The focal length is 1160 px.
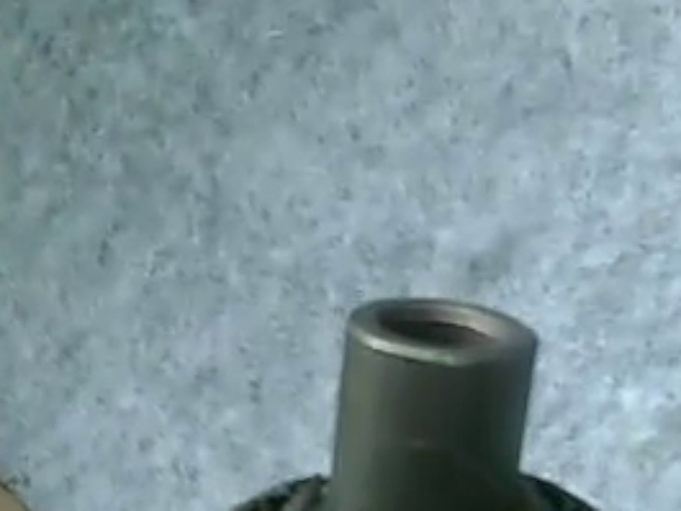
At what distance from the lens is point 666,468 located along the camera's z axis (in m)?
0.19

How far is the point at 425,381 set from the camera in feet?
0.33

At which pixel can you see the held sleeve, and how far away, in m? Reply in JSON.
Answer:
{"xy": [435, 401], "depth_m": 0.101}

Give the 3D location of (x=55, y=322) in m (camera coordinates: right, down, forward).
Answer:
(-0.064, 0.015, 0.273)

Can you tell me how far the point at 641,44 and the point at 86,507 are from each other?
0.496ft

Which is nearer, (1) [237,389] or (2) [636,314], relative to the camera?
(2) [636,314]

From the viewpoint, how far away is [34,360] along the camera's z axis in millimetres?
273

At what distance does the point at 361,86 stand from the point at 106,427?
9.2 cm

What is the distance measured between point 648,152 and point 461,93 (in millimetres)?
42

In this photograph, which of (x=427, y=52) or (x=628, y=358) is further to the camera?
(x=427, y=52)

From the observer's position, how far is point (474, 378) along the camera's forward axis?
10.1 cm

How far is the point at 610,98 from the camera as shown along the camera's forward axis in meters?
0.21

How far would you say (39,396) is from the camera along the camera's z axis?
0.887 ft

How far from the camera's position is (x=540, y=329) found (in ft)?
0.69

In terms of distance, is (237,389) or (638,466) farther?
(237,389)

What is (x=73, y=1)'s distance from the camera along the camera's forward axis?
0.29 meters

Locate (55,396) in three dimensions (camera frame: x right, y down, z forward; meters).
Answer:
(-0.063, 0.032, 0.268)
